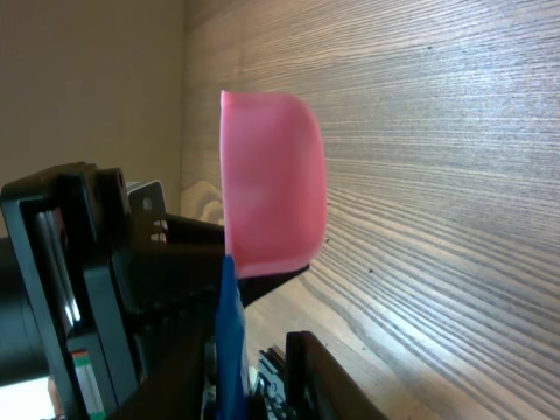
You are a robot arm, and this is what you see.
Prompt: Camera distance of the spot at pixel (558, 70)? [m]
Response: 0.222 m

Prompt: Given the spot at pixel (420, 151) and the spot at pixel (350, 198), return the one closer to the camera.
Response: the spot at pixel (420, 151)

Prompt: Which sits closer to the camera, the spot at pixel (417, 330) or the spot at pixel (201, 243), in this frame?
Response: the spot at pixel (201, 243)

Prompt: For my depth test, please say which of the spot at pixel (551, 369) and the spot at pixel (383, 201) is the farther object.
Response: the spot at pixel (383, 201)

Prompt: Estimate the true distance between the spot at pixel (350, 198) and the spot at pixel (551, 369). [m]
Response: 0.193 m

